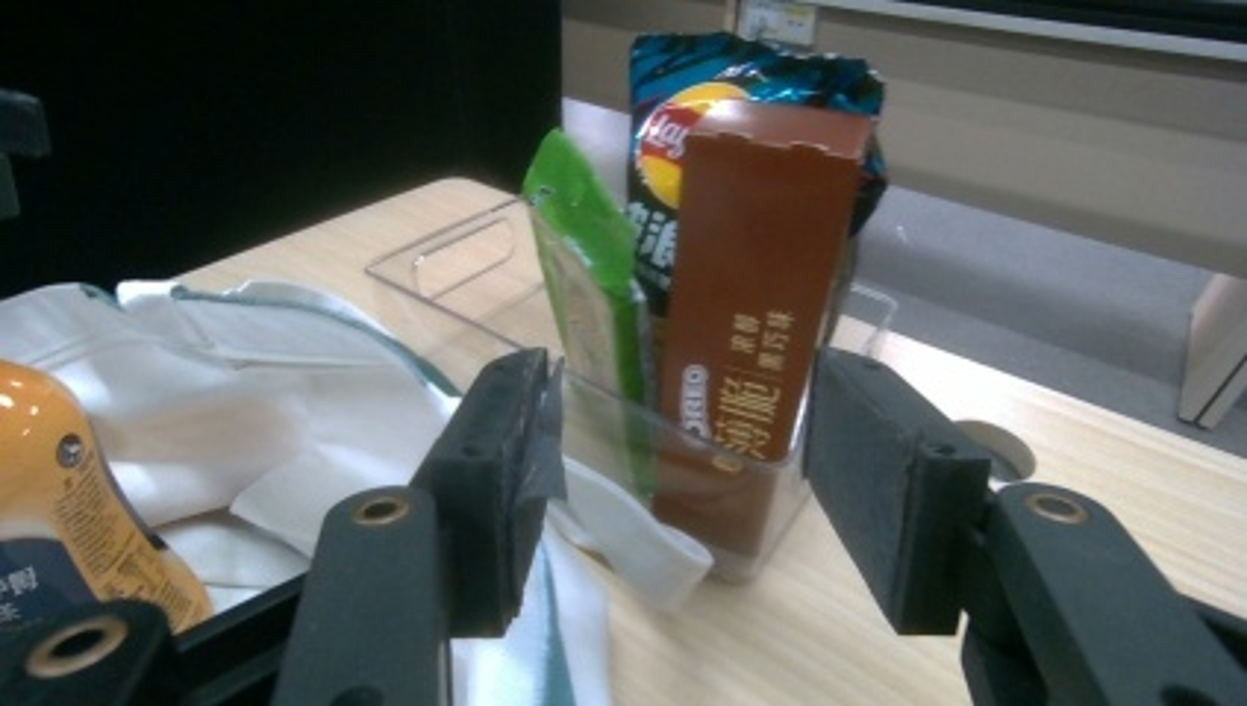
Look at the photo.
- Tell me how wide the brown box is.
- 54 mm
- Find the real distance, not the image one, between the green packet at (583,227) and the brown box at (772,154).
- 94 mm
- How much distance separates the camera from the bottle?
- 203 mm
